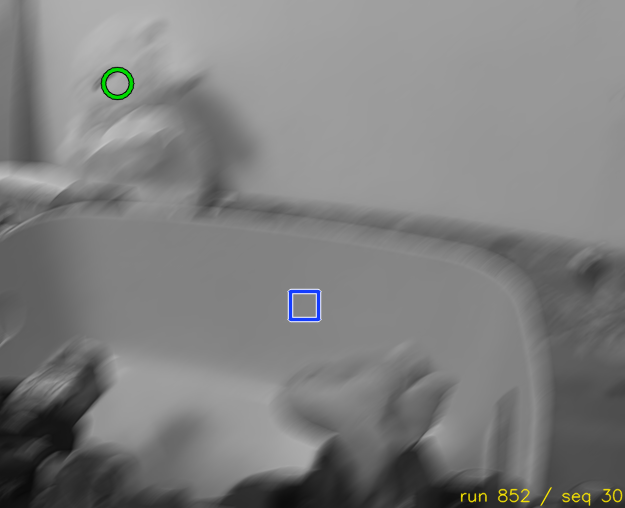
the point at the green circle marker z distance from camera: 0.501 meters
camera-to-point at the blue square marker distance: 0.311 meters
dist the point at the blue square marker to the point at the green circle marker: 0.338 meters
